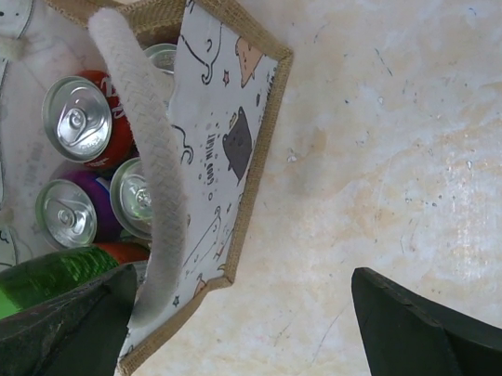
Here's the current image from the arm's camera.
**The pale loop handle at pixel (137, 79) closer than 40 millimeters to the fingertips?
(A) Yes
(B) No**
B

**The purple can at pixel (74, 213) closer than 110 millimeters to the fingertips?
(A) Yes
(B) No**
B

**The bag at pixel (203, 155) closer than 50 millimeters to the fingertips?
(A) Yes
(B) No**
B

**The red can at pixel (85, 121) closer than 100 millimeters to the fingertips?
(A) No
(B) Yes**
A

